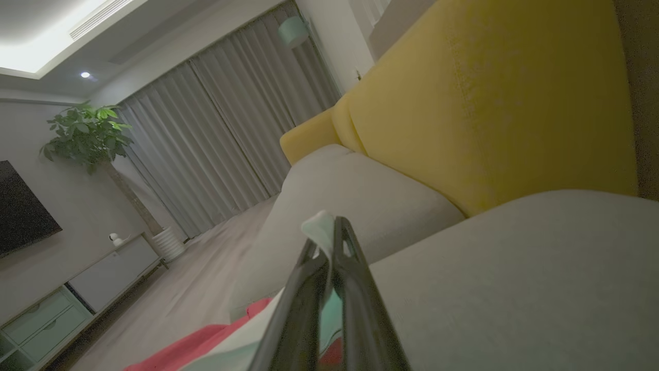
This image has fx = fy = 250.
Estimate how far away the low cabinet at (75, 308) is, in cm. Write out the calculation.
True size: about 34.2 cm
Endpoints: (60, 286), (87, 325)
Size in pixels = sqrt((87 - 60)^2 + (325 - 286)^2) = 47 px
Distance = focal length * true size / size in pixels = 250 * 34.2 / 47 = 181.9 cm
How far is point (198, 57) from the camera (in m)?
3.16
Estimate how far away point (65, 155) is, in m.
2.54
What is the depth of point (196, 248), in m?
2.98
